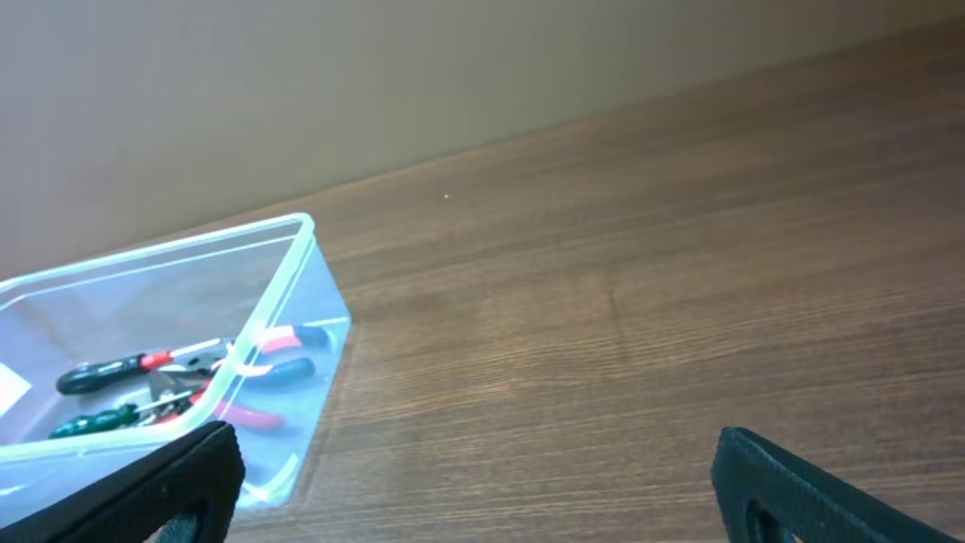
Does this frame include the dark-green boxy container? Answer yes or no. No.
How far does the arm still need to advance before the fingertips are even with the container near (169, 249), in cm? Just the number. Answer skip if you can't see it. 28.0
